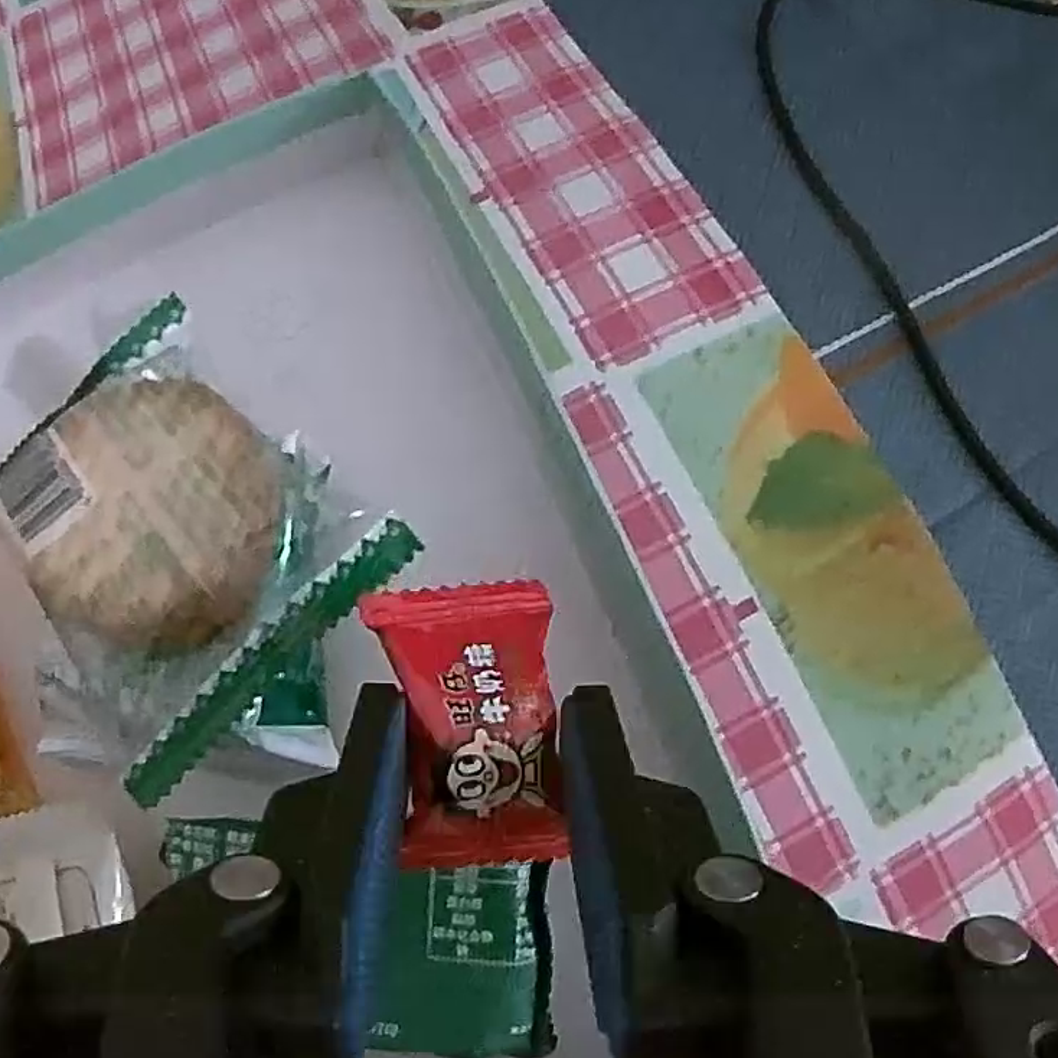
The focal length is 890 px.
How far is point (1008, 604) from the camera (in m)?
0.171
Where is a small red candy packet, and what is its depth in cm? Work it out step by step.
Position in the image: (469, 647)
Endpoints: (453, 587), (478, 864)
Span in pixels = √((478 - 453)² + (864 - 587)²) = 278 px
Real span ≈ 3.8 cm
Depth = focal length × real span / span in pixels = 890 × 3.8 / 278 = 12.2 cm
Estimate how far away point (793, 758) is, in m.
0.167
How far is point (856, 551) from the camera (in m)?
0.180
